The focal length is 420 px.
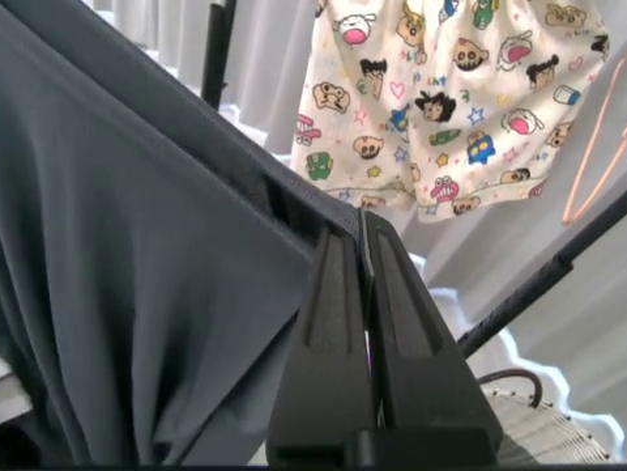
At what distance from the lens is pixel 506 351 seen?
1.388 meters

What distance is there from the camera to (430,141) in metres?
0.632

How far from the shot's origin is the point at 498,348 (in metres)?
1.386

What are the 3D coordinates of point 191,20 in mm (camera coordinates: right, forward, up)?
(-482, 1674, 851)

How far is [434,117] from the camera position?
1.900 feet

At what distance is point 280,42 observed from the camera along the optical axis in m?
1.512

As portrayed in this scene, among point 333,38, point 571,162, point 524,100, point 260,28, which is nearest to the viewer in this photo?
point 333,38

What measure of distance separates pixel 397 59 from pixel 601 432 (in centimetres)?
137.9

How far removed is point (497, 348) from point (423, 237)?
1.431 feet

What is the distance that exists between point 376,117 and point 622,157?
73.3 cm

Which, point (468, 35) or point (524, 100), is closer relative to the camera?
point (468, 35)

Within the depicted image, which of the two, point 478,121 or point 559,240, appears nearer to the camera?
point 478,121

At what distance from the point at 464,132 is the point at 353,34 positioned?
0.229 m

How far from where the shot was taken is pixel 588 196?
1040 mm

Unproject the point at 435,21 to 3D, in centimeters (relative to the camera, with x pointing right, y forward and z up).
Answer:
(14.2, 48.9, 24.9)

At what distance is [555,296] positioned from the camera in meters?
1.227

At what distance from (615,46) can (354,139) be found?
0.698 meters

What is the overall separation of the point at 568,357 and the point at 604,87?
2.678 ft

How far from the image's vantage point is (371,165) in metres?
0.672

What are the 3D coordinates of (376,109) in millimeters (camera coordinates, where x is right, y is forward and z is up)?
(89, 589, 176)

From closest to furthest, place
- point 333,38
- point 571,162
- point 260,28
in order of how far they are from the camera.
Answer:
1. point 333,38
2. point 571,162
3. point 260,28

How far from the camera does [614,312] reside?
1138 millimetres

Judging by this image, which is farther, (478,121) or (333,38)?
(478,121)
